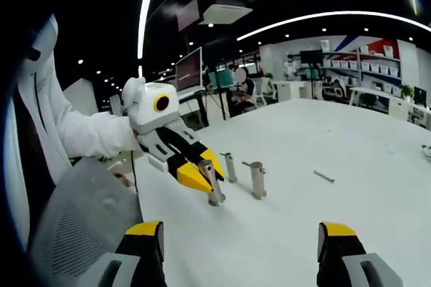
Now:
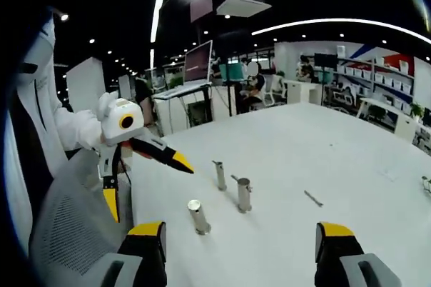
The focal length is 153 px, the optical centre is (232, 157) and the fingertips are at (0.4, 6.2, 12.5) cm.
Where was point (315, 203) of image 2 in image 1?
[326, 180]
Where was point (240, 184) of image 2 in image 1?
[252, 168]
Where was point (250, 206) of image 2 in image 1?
[264, 192]
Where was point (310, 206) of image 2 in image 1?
[321, 184]
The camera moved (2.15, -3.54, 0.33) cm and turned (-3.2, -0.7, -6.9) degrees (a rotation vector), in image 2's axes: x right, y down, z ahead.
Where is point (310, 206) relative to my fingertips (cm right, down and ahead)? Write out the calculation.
Same point in image 1: (321, 184)
Lens distortion: too large to triangulate
Estimated depth ≈ 25.0 cm
Right of the camera ≈ 14.5 cm
Down from the camera ≈ 9.2 cm
Offset = (right, down, depth) − fingertips = (14.5, 9.2, 25.0) − (0.4, 6.2, 12.5) = (14.1, 3.0, 12.5) cm
Between the fingers? no
